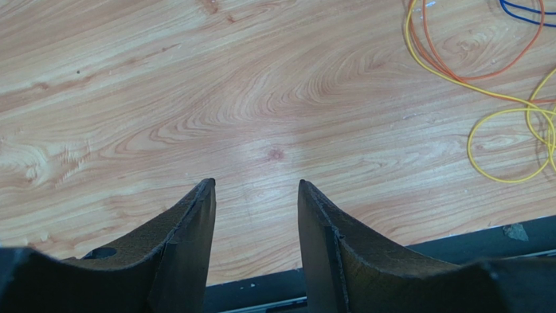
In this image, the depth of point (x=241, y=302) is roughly 37.7 cm.
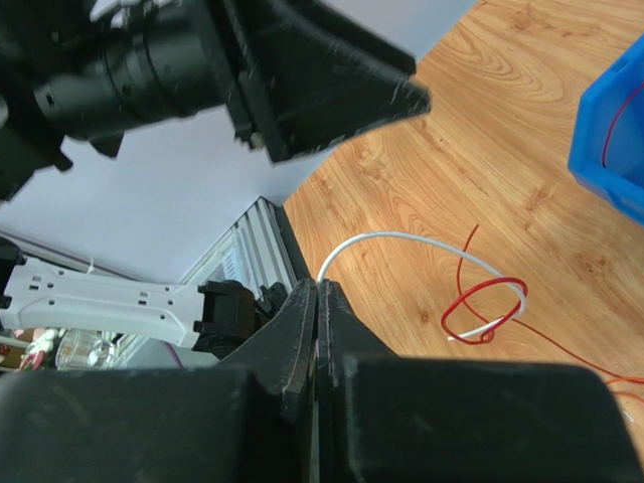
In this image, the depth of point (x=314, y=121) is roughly 22.1 cm.
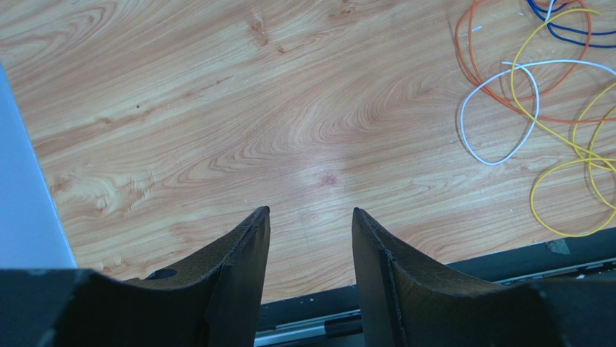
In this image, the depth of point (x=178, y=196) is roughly 36.1 cm.
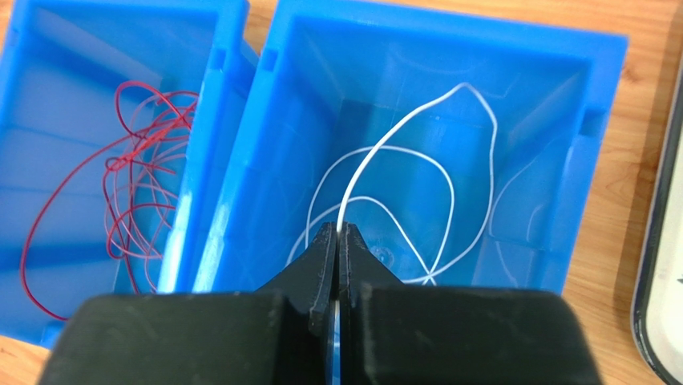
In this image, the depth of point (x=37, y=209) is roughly 23.0 cm.
